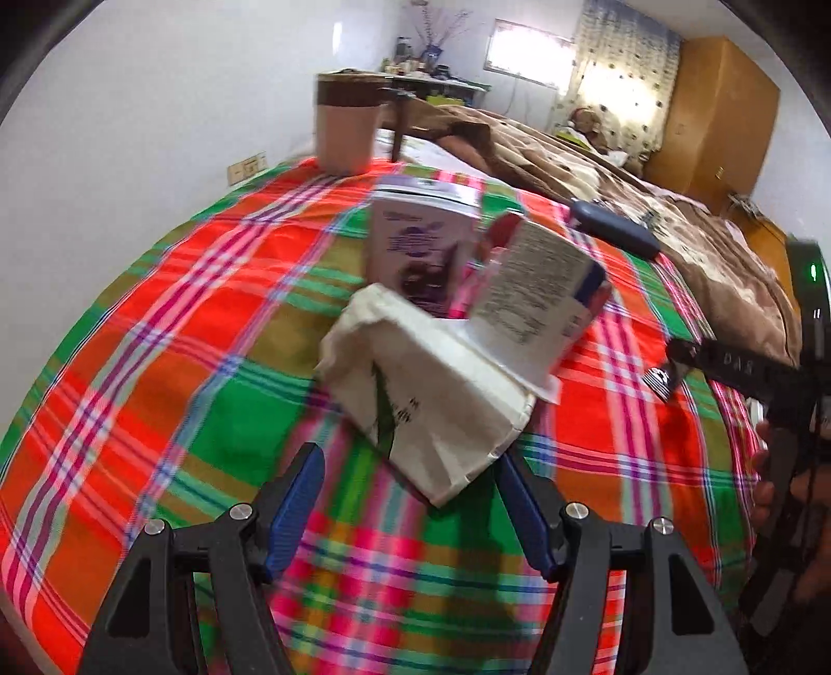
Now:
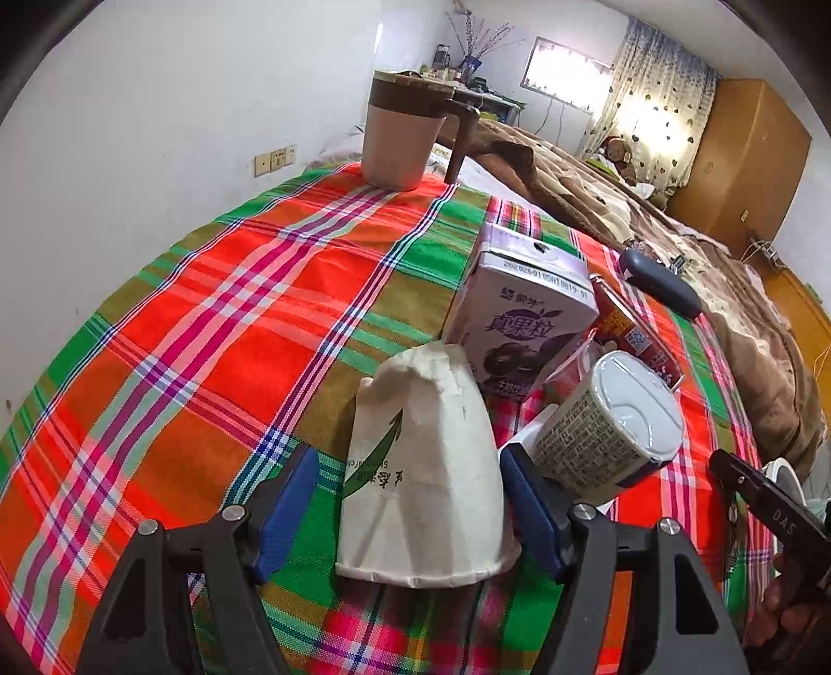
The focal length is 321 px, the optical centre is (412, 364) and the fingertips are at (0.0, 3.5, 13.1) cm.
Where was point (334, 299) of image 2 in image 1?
[283, 261]
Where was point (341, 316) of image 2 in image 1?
[287, 272]
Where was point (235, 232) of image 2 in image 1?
[206, 225]
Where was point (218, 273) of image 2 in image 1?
[192, 257]
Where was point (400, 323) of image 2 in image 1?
[337, 272]
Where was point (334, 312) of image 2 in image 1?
[283, 270]
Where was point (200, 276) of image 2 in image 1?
[178, 261]
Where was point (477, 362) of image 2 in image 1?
[393, 285]
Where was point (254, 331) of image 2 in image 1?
[220, 291]
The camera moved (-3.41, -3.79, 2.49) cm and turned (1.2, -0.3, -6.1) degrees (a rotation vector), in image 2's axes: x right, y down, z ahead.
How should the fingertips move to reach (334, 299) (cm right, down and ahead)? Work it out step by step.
Same point in image 1: (283, 261)
Lens distortion: too large to triangulate
Depth by eye ≈ 17.4 cm
Right of the camera ≈ -4.4 cm
Down from the camera ≈ -3.6 cm
Offset = (right, down, depth) - fingertips = (-4.4, -3.6, 17.4) - (0.0, 3.5, 13.1) = (-4.4, -7.1, 4.3) cm
If I closed now, would that point be between the fingertips? no
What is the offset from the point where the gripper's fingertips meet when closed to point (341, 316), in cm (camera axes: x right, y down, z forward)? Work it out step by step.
Same point in image 1: (287, 272)
Lens distortion: too large to triangulate
Depth by eye ≈ 16.7 cm
Right of the camera = (x - centre x) × depth / focal length = (341 - 412) × 16.7 / 321 = -3.7 cm
Down from the camera = (y - centre y) × depth / focal length = (316 - 364) × 16.7 / 321 = -2.5 cm
Offset = (right, down, depth) - fingertips = (-3.7, -2.5, 16.7) - (0.0, 3.5, 13.1) = (-3.7, -6.0, 3.6) cm
If I closed now, would that point be between the fingertips? no
